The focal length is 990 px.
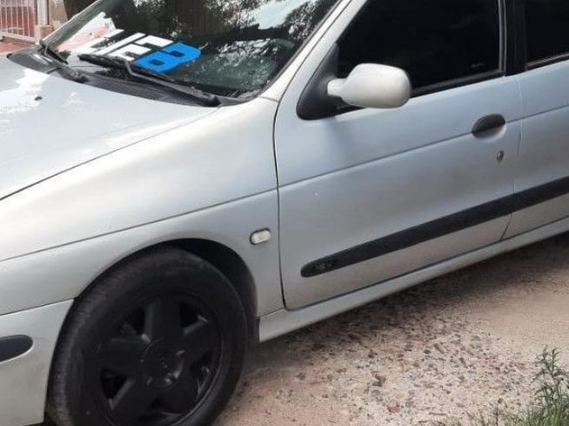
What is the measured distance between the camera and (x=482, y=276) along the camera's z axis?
4381mm

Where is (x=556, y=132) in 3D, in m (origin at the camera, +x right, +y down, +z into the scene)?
(1.06, -0.32, 3.90)

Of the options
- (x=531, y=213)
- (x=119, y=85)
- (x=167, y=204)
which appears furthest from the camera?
(x=531, y=213)

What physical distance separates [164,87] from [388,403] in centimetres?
128

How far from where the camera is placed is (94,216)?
269cm

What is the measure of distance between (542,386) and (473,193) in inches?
30.3

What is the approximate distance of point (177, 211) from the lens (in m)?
2.83

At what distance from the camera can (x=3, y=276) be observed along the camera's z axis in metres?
2.54

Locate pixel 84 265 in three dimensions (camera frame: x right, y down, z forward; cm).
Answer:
(-54, 14, 266)

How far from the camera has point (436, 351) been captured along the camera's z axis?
3.63 m

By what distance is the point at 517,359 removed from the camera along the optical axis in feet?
11.7

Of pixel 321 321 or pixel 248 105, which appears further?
pixel 321 321

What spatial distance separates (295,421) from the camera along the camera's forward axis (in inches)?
127

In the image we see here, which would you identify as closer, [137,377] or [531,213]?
[137,377]

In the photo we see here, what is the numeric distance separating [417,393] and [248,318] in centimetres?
63

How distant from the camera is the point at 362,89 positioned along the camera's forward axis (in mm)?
3067

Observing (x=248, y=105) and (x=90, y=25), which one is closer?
(x=248, y=105)

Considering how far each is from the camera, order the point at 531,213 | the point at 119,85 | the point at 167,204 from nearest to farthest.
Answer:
the point at 167,204 → the point at 119,85 → the point at 531,213

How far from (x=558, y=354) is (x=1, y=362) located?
2.01m

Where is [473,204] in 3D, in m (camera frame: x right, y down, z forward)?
(0.70, -0.03, 3.69)

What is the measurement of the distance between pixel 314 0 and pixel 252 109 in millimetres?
561

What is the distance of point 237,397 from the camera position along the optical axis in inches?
132

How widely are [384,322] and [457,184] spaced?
2.12ft
